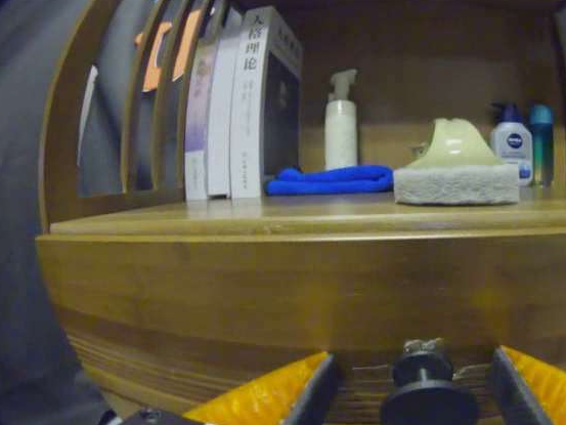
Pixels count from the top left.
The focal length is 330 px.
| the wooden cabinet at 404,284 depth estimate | 126 millimeters |
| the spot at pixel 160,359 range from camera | 184 millimeters |
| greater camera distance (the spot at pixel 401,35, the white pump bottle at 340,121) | the spot at pixel 401,35 |
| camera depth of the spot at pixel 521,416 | 70 millimeters |
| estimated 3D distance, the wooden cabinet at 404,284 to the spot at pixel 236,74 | 388 millimeters |
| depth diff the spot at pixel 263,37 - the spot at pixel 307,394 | 282 millimeters |
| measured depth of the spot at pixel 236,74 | 403 millimeters |
